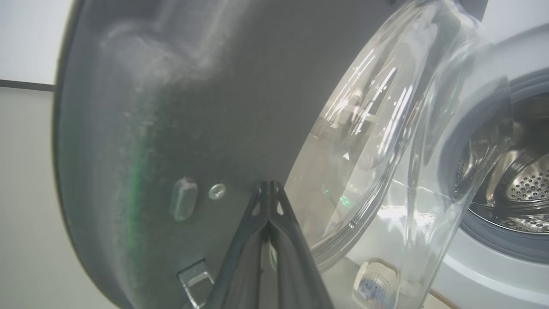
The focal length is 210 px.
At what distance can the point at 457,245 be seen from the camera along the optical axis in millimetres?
419

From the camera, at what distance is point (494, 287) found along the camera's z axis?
1.265ft
